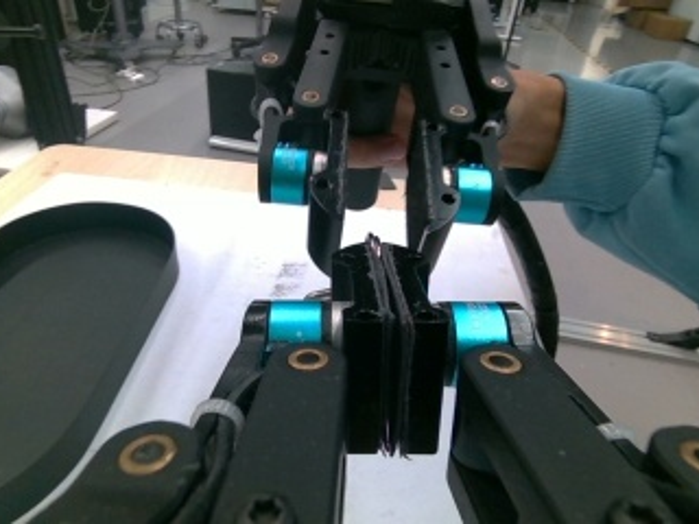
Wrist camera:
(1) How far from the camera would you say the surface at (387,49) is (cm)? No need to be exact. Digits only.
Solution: 17
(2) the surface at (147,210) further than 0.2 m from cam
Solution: yes
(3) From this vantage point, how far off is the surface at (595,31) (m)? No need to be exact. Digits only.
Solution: 3.95
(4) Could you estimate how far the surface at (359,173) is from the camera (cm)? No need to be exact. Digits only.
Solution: 24
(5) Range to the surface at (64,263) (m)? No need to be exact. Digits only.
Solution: 0.40
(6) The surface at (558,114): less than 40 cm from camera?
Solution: yes
